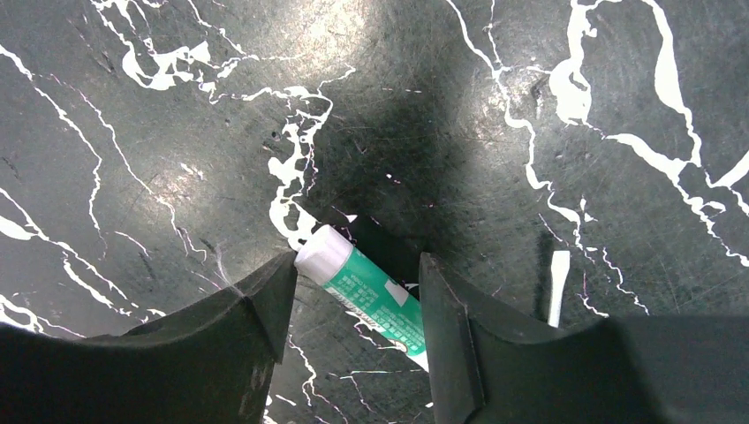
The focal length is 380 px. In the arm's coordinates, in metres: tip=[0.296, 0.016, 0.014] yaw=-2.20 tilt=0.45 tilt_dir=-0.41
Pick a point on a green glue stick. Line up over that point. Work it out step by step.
Green glue stick: pixel (375, 300)
Going straight down, the gripper lands at: (354, 261)
Error right in the image ≈ 0.010 m
Error up in the image ≈ -0.009 m
Image right, in the arm's axes = (cos(yaw), sin(yaw)) = (cos(-2.20), sin(-2.20)) = (-0.589, -0.808)
Image up, in the arm's axes = (-sin(yaw), cos(yaw)) = (0.808, -0.589)
Move = error right × image right + error up × image up = 0.010 × (-0.589, -0.808) + (-0.009) × (0.808, -0.589) = (-0.013, -0.003) m
New position = tip + move = (0.296, 0.016) + (-0.013, -0.003) = (0.283, 0.013) m
Length of the move = √((-0.013)² + (-0.003)²) = 0.013 m
Lined up already (within 0.02 m)? 0.013 < 0.02, so yes
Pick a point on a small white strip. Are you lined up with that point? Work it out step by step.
Small white strip: pixel (558, 287)
Going straight down, the gripper lands at: (354, 261)
Error right in the image ≈ 0.082 m
Error up in the image ≈ -0.012 m
Image right, in the arm's axes = (cos(yaw), sin(yaw)) = (cos(-2.20), sin(-2.20)) = (-0.589, -0.808)
Image up, in the arm's axes = (-sin(yaw), cos(yaw)) = (0.808, -0.589)
Move = error right × image right + error up × image up = 0.082 × (-0.589, -0.808) + (-0.012) × (0.808, -0.589) = (-0.058, -0.059) m
New position = tip + move = (0.296, 0.016) + (-0.058, -0.059) = (0.238, -0.043) m
Length of the move = √((-0.058)² + (-0.059)²) = 0.083 m
Lined up (within 0.02 m)? 0.083 ≥ 0.02, so no
